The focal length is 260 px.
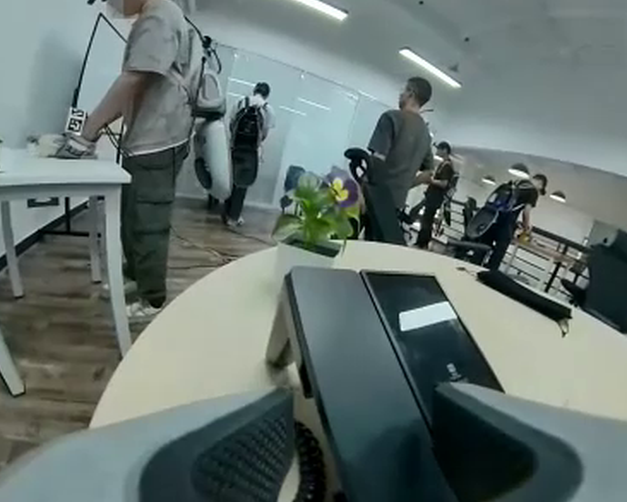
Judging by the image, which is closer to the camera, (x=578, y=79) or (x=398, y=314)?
(x=398, y=314)

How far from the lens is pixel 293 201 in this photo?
29.1cm

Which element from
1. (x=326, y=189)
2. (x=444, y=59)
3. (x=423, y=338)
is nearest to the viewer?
(x=423, y=338)

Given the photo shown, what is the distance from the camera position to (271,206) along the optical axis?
15.166 feet

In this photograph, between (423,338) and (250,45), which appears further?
(250,45)

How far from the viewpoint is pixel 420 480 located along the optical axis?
0.07m

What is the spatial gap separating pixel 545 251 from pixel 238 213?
3.73 metres

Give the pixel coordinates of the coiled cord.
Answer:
(304, 490)

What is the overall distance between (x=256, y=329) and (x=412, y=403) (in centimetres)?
18.5

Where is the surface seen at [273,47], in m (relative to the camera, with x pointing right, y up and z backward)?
(-0.761, 3.219, -3.608)

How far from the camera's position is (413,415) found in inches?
3.79

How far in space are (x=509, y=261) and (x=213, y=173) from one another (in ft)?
14.53

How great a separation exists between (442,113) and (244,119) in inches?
174.99

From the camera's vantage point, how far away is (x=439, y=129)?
16.089 feet

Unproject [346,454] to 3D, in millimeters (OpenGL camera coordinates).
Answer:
(9, -76, -80)

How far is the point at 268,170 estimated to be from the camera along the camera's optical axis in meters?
4.38

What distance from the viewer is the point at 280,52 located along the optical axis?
3.67 m

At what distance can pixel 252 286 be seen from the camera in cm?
33.3
